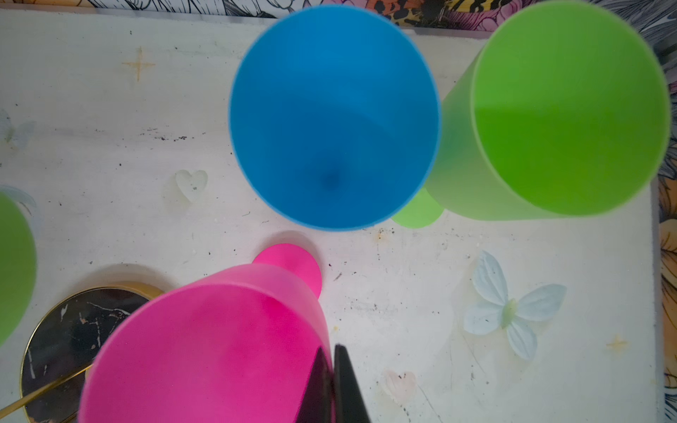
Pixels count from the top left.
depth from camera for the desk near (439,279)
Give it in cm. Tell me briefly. The z-distance from the camera to the desk near (439,279) is 25.6 cm.
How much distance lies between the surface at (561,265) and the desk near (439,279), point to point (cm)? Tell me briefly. Measured in 3D, the distance from the surface at (561,265) to the desk near (439,279) is 13.7 cm.
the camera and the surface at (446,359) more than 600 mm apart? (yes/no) no
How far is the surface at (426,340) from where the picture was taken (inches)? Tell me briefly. From where the picture was taken, the surface at (426,340) is about 9.9 in away.
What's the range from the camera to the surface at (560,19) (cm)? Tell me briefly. Looking through the camera, the surface at (560,19) is about 9.9 cm away.
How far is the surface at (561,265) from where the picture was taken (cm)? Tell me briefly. Along the camera's viewing axis, the surface at (561,265) is 26.0 cm out.
